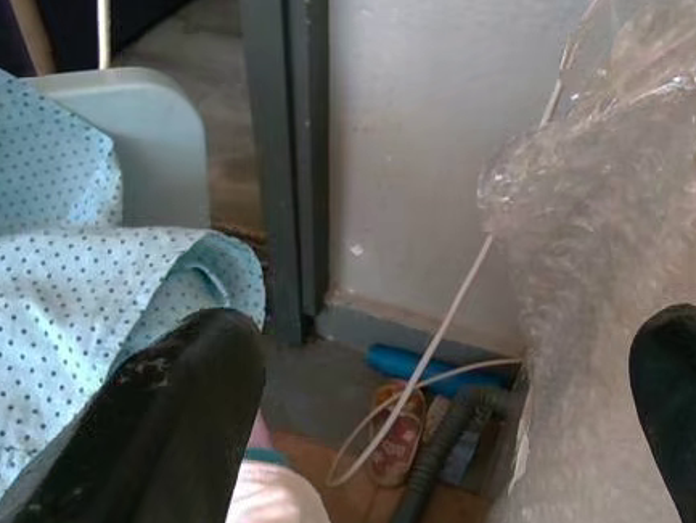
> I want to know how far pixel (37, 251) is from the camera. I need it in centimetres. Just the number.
28.8
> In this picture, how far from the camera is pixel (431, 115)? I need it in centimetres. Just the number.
76.5
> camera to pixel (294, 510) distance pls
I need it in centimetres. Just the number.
26.0
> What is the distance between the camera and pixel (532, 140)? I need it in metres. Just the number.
0.154
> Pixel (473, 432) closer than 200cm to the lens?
yes
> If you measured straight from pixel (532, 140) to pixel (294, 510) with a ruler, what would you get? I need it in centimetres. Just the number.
17.9
